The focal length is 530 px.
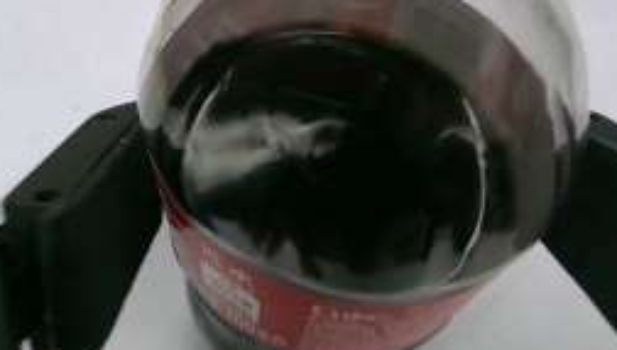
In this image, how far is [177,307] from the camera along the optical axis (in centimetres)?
15.6

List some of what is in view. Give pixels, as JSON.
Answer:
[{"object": "cola bottle", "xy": [363, 167]}]

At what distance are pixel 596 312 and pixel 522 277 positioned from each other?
0.02 m

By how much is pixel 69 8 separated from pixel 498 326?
195 mm

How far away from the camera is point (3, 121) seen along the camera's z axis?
180 millimetres

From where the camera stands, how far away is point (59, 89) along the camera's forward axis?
7.43 inches

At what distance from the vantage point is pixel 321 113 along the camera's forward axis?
6.6cm

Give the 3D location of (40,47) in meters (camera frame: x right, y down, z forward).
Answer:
(-0.102, -0.048, 0.197)

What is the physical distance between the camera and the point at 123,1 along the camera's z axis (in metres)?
0.21

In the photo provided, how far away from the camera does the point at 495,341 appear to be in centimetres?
16.0

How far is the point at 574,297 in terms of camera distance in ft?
0.55

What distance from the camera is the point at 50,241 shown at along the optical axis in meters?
0.07

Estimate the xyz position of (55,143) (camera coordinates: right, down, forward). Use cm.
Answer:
(-8.5, -1.1, 17.8)
